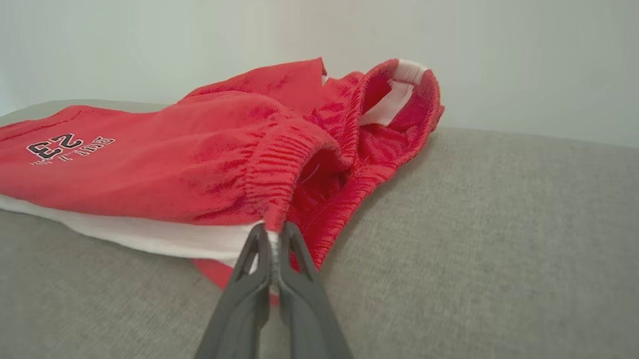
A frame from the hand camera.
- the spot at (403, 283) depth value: 13.4 centimetres
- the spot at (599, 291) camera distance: 12.6 centimetres
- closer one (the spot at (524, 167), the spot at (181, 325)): the spot at (181, 325)
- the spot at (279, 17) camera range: 44.6 centimetres
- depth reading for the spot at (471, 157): 22.9 centimetres
